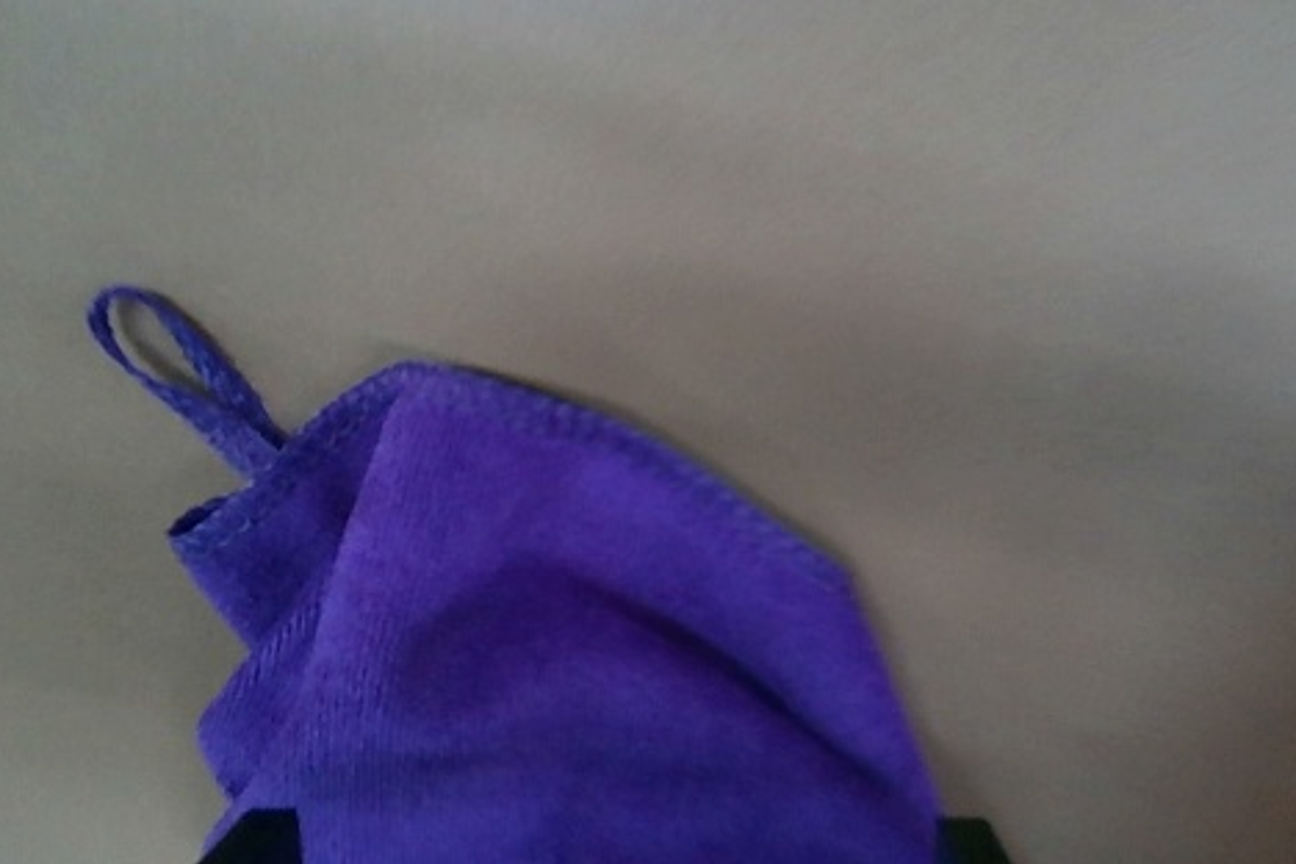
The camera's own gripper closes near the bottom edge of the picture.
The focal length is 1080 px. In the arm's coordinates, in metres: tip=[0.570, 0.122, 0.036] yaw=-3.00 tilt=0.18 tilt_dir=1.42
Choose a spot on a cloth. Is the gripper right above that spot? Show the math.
Cloth: at (580, 804)
Spot straight below the gripper: (640, 766)
Offset right in the image ~ -0.010 m
Offset up in the image ~ -0.007 m
Image right, in the arm's axes = (cos(yaw), sin(yaw)) = (cos(-3.00), sin(-3.00)) = (-0.990, -0.141)
Image up, in the arm's axes = (-sin(yaw), cos(yaw)) = (0.141, -0.990)
Move = offset right * image right + offset up * image up = -0.010 * (-0.990, -0.141) + (-0.007) * (0.141, -0.990) = (0.009, 0.008) m
Goal = tip + move = (0.570, 0.122) + (0.009, 0.008) = (0.579, 0.130) m
Distance to move = sqrt(0.009**2 + 0.008**2) = 0.012 m
Lined up (within 0.02 m)? 0.012 < 0.02, so yes
